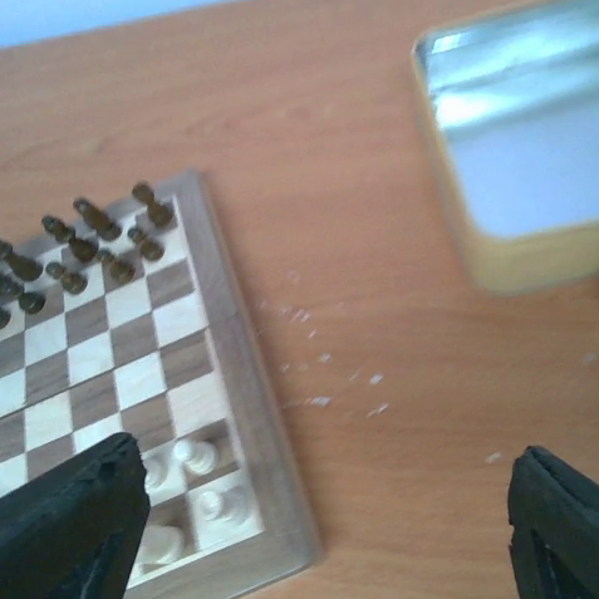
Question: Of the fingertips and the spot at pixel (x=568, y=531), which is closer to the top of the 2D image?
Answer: The fingertips are nearer the top of the 2D image than the spot at pixel (x=568, y=531).

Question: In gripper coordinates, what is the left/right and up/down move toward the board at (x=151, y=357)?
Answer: You'd move 110 mm to the left and 99 mm down.

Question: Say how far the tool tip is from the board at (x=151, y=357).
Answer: Something like 230 mm.

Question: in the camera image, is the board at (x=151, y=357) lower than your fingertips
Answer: No.

